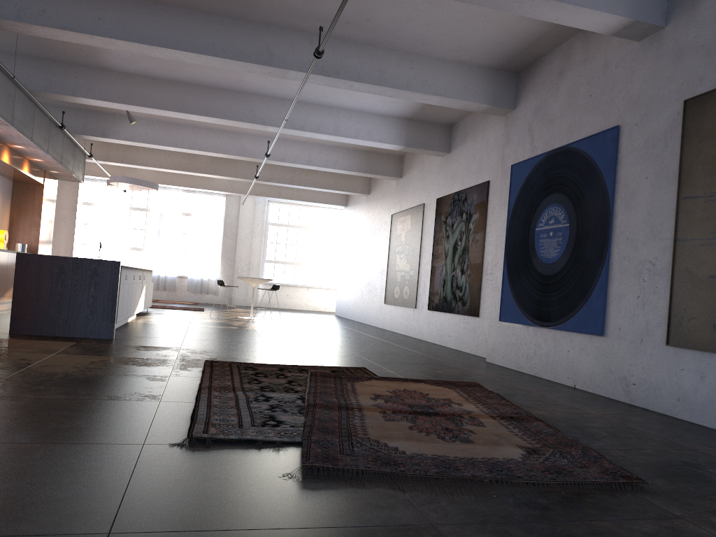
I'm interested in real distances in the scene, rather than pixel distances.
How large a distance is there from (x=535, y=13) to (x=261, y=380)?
13.3 ft

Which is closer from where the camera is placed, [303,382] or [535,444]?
[535,444]

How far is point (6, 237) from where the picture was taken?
1132 cm

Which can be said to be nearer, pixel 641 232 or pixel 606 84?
pixel 641 232

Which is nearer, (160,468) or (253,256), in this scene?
(160,468)

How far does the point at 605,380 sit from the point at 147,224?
17956 millimetres

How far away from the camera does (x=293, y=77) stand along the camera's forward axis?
310 inches

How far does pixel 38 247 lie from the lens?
12.3 meters

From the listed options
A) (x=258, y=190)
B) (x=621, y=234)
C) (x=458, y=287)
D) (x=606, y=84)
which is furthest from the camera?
(x=258, y=190)

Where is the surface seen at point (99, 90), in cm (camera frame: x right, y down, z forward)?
(-445, -299, 966)

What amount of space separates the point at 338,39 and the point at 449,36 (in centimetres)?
140

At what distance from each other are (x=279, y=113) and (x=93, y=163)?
9.67m

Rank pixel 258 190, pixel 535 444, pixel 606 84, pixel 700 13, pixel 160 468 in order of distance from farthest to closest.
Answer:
pixel 258 190 > pixel 606 84 > pixel 700 13 > pixel 535 444 > pixel 160 468

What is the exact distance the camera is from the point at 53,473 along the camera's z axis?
8.20ft

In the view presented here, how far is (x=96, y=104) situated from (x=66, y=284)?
3.87 m

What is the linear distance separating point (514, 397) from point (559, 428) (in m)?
1.27

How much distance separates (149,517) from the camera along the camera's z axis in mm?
2121

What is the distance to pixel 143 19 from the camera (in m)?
7.14

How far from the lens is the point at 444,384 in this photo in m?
5.84

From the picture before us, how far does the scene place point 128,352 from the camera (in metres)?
6.49

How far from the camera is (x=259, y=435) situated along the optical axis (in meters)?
3.30

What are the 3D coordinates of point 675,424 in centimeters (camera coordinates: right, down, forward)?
(225, 110, 479)

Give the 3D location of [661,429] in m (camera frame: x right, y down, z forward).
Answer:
(2.03, 1.08, 4.54)
